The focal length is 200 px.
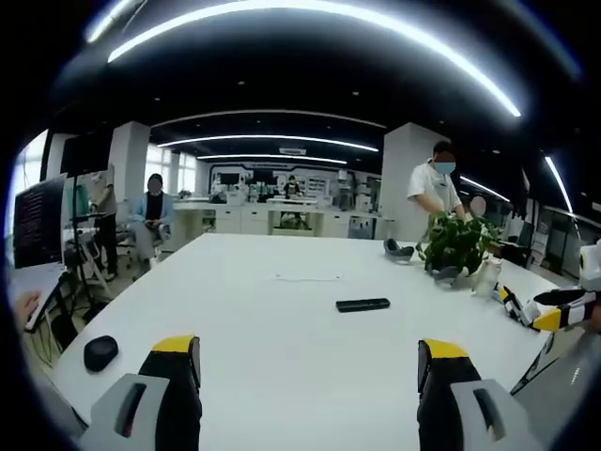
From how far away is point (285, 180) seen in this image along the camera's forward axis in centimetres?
410.7

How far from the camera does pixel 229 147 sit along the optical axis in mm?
3850

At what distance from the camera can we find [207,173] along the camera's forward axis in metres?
4.048

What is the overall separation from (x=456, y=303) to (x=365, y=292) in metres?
0.312

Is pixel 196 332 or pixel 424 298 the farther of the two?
pixel 424 298

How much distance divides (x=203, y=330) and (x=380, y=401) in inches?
14.13

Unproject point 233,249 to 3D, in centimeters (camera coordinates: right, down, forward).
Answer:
(-35.5, 5.4, 87.6)

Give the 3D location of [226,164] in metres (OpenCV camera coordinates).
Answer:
(-1.885, -1.660, 4.020)

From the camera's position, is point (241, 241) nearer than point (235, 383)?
No

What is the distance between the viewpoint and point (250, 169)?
403.1 cm

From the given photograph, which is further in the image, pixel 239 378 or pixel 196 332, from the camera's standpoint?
pixel 196 332

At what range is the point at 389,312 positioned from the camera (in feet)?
1.501

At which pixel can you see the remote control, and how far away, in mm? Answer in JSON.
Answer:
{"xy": [363, 304], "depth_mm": 480}

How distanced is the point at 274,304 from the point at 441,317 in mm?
448

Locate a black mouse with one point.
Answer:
(99, 351)

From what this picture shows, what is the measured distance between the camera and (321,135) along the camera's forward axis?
10.076 ft

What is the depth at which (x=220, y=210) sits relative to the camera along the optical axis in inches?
88.89

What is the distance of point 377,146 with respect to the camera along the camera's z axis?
3138 mm

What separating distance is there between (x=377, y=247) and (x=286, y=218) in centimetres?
262.3
